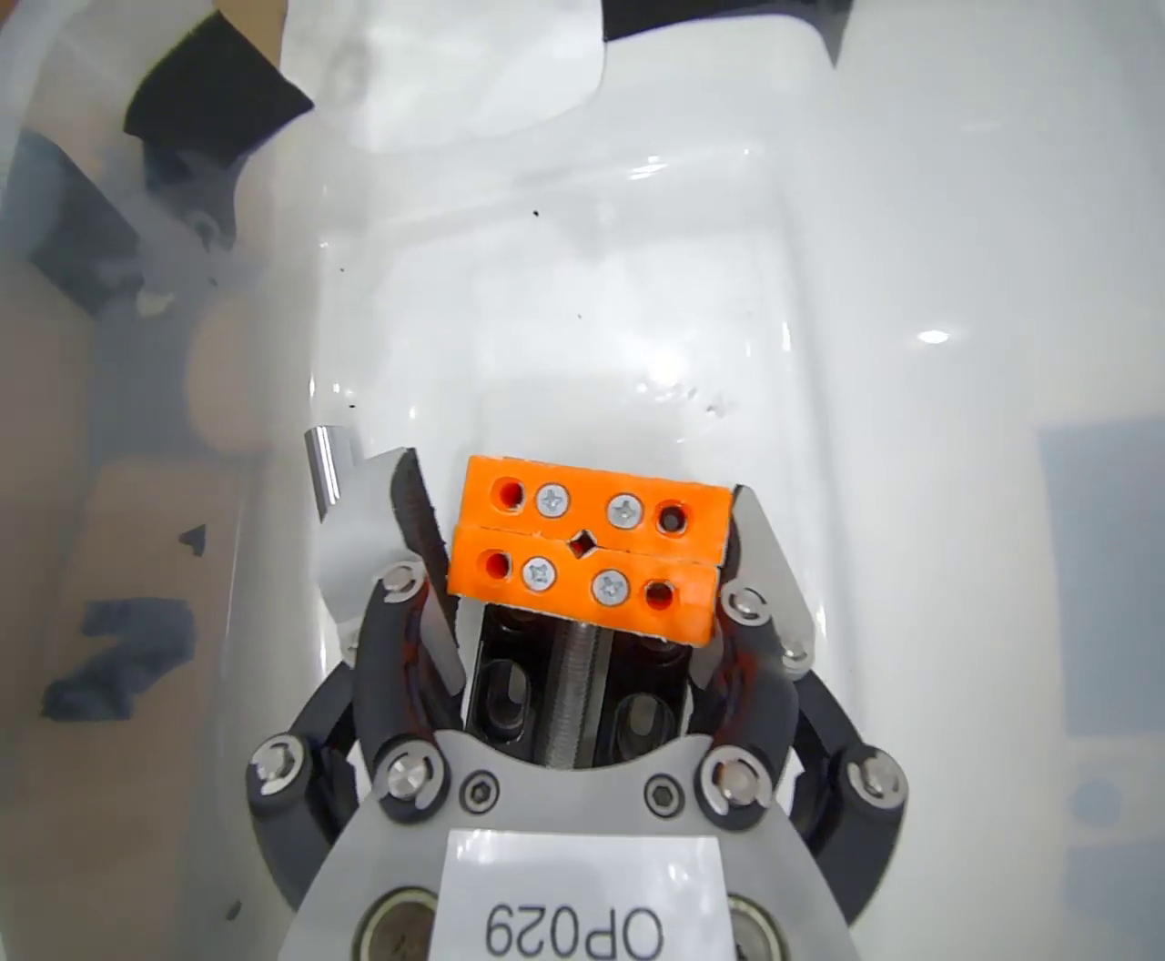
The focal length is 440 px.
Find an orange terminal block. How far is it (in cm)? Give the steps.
Position in the image: (604, 549)
Edges: (459, 524), (718, 568)
Size in the image = √((718 − 459)² + (568 − 524)²) = 263 px
True size ≈ 5.6 cm
Distance = focal length × true size / size in the image = 440 × 5.6 / 263 = 9.4 cm
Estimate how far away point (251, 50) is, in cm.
10.0
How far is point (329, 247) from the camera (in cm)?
16.4
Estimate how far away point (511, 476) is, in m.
0.097
